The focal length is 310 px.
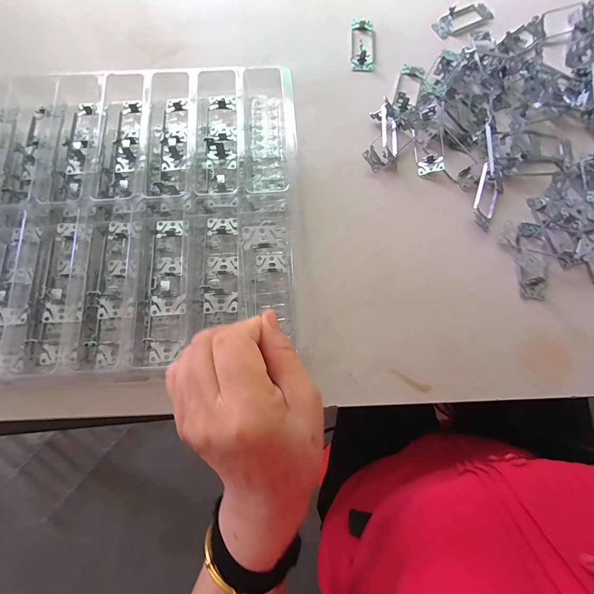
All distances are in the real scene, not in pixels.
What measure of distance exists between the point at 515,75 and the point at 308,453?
1.962ft

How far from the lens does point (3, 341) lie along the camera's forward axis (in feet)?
0.947

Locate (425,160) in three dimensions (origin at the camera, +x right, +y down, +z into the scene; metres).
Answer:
(0.179, -0.191, 0.427)

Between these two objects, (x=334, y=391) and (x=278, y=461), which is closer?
(x=278, y=461)

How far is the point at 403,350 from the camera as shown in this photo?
0.376 meters

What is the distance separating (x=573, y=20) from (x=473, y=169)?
346 millimetres

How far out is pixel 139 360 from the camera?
29.0cm

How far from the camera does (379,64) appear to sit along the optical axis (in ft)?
1.584

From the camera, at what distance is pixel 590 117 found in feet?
1.432

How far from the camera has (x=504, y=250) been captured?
1.308ft

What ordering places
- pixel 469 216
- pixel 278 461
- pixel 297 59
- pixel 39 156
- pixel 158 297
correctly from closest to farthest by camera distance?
1. pixel 278 461
2. pixel 158 297
3. pixel 39 156
4. pixel 469 216
5. pixel 297 59

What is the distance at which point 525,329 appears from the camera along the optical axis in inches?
14.89

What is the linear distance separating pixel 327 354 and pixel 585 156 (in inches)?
17.78

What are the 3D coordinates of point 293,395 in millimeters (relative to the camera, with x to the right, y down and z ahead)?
(-2, 62, 192)

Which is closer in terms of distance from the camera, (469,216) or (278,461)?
(278,461)

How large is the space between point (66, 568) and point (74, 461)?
0.307 metres

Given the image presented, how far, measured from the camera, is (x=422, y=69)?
18.74 inches

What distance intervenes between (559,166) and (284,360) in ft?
1.615

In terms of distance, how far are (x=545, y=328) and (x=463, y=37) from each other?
1.522 ft

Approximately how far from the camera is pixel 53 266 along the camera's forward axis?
313 mm

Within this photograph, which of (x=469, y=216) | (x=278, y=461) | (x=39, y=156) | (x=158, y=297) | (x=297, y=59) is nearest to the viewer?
(x=278, y=461)

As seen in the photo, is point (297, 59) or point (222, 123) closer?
point (222, 123)

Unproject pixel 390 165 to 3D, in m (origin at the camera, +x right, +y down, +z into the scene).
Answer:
(0.129, -0.181, 0.421)
